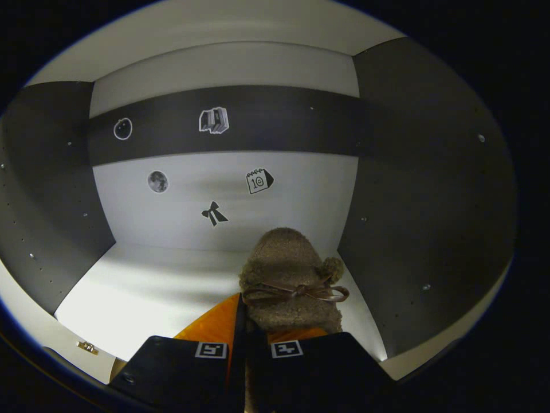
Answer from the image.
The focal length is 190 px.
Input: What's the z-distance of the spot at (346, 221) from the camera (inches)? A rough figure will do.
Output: approximately 13 in
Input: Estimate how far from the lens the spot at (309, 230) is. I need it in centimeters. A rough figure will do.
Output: approximately 33 cm
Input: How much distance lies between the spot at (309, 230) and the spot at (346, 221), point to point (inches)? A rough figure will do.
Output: approximately 3 in
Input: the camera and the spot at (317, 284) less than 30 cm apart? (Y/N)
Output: Y
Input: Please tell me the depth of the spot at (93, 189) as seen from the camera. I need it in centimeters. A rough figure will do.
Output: approximately 23 cm
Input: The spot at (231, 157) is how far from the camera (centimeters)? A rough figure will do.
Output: approximately 26 cm
